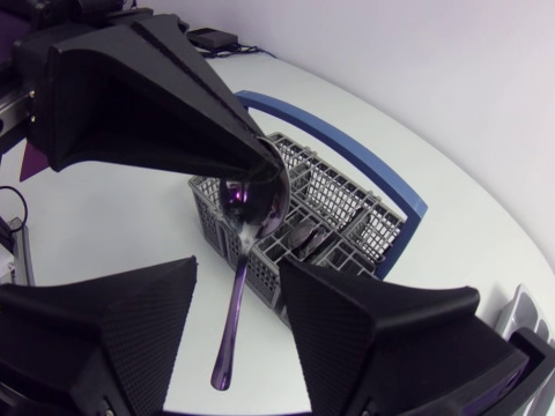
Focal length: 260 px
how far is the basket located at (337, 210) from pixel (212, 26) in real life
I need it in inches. 47 inches.
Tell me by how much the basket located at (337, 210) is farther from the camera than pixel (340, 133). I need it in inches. 3 inches.
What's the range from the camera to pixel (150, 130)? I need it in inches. 3 inches.
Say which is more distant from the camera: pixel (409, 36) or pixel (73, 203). Pixel (409, 36).
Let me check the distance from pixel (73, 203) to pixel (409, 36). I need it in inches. 33 inches.
